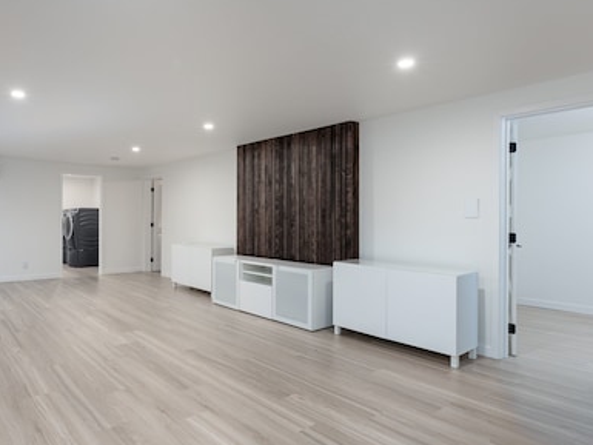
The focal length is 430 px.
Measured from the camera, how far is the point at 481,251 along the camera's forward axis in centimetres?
399

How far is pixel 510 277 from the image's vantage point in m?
3.99

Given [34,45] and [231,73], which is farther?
[231,73]

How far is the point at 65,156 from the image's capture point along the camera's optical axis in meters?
6.95

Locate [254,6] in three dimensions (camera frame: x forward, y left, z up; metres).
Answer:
(2.15, 0.22, 1.10)

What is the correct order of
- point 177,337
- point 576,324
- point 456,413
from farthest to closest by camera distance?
1. point 576,324
2. point 177,337
3. point 456,413

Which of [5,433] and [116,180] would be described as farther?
[116,180]

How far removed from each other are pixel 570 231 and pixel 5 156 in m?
8.71

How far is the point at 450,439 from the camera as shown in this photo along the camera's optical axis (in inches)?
95.3

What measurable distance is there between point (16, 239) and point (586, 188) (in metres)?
8.76

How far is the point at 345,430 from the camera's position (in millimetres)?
2440

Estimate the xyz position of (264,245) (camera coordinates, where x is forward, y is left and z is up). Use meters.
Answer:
(5.73, 0.47, -0.31)

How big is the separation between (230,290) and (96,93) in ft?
9.73

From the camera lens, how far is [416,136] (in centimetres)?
439

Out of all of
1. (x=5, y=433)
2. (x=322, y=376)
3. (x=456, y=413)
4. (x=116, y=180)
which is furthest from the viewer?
(x=116, y=180)

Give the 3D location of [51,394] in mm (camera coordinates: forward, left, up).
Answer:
(2633, 1621, -1137)

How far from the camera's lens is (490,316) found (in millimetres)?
3935

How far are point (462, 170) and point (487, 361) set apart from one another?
1666 millimetres

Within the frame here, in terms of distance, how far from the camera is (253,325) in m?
4.66

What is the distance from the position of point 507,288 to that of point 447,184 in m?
1.05

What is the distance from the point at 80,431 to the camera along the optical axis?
2.21 m

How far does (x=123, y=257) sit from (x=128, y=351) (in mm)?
5296

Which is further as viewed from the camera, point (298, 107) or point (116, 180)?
point (116, 180)
